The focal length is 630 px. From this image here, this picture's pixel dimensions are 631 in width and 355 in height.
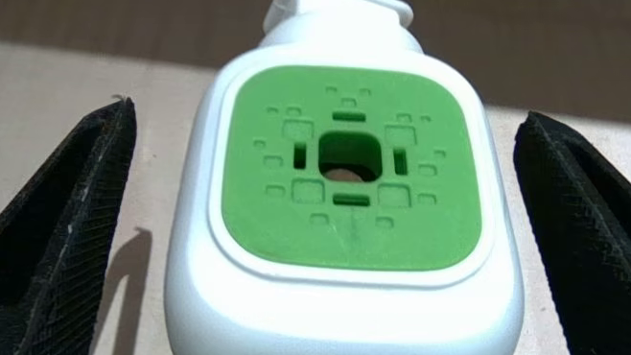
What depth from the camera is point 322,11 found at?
11.8cm

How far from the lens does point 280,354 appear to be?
0.257 feet

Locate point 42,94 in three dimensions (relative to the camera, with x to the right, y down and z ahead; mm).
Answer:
(-86, -26, 191)

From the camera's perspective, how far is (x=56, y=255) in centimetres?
7.7

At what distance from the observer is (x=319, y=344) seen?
0.078 m

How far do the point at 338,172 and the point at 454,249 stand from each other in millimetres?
23

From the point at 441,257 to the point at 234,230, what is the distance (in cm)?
2.8

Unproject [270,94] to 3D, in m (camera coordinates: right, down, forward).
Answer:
(-0.007, -0.013, 0.096)

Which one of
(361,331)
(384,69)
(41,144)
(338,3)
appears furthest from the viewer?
(41,144)

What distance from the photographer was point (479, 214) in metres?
0.088

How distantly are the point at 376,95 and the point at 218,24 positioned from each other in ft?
0.429

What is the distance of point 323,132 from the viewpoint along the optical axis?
0.093 meters

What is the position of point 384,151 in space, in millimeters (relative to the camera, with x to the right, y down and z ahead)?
(10, -4, 92)

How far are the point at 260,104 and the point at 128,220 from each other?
9.0 cm

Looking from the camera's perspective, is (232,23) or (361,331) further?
(232,23)

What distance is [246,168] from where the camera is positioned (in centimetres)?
8.9

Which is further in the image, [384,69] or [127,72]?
[127,72]

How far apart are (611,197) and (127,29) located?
0.166 metres

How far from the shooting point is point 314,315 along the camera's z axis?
79mm

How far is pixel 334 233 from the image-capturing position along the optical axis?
0.277 ft

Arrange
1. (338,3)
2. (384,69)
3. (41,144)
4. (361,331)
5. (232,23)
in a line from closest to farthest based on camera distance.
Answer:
(361,331)
(384,69)
(338,3)
(41,144)
(232,23)
